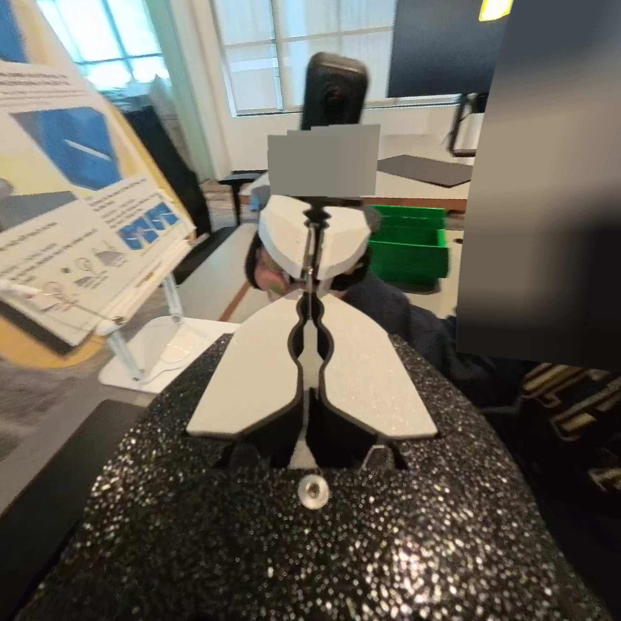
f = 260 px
distance camera to pixel [394, 170]: 39.1 inches
distance camera to pixel [574, 379]: 9.4 inches
distance camera to pixel [161, 424]: 2.6 inches
distance camera to pixel [366, 376]: 3.1 inches
distance camera to pixel [421, 103]: 125.0 inches
distance camera to pixel [400, 584]: 1.6 inches
